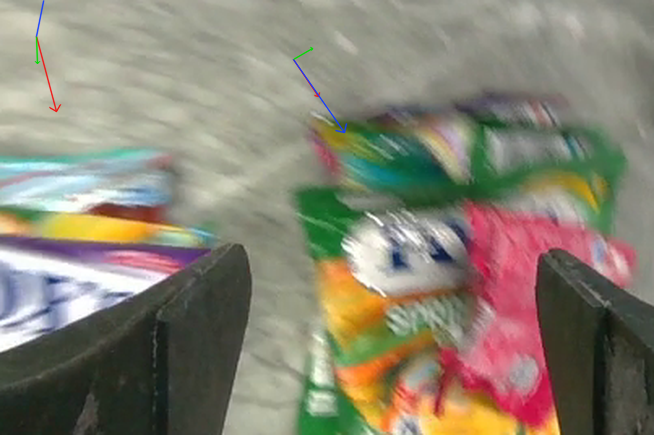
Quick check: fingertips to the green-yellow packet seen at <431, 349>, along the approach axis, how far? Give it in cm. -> 2.9
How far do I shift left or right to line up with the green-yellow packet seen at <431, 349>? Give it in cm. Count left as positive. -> -0.8
